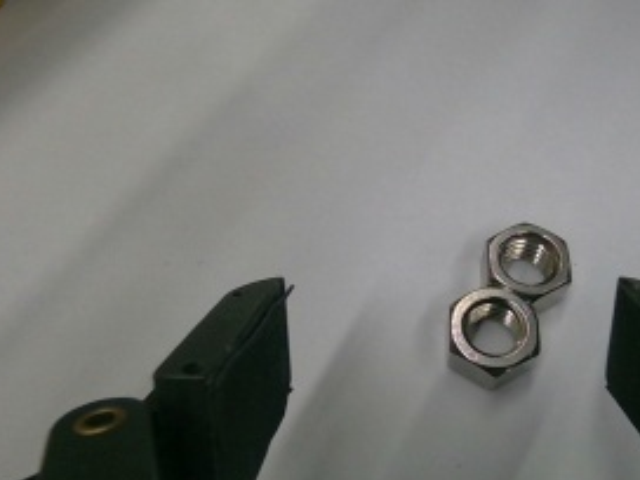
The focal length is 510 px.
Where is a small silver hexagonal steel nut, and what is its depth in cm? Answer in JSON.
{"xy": [490, 304], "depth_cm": 12.2}
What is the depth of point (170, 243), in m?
0.142
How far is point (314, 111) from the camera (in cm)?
16.4
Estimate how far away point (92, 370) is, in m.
0.125
